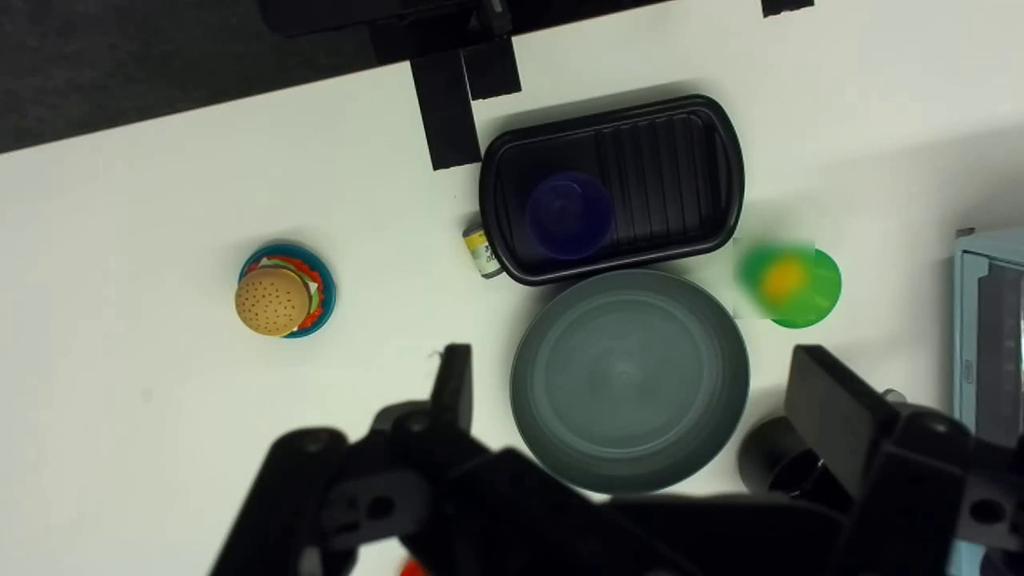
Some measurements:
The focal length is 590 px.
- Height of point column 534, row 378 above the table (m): 0.017
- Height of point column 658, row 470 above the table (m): 0.024
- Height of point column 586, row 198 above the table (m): 0.072
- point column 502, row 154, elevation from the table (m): 0.018
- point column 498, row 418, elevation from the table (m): 0.000
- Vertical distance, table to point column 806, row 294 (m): 0.061
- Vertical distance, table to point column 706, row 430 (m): 0.016
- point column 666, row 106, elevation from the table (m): 0.018
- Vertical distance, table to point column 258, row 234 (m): 0.000
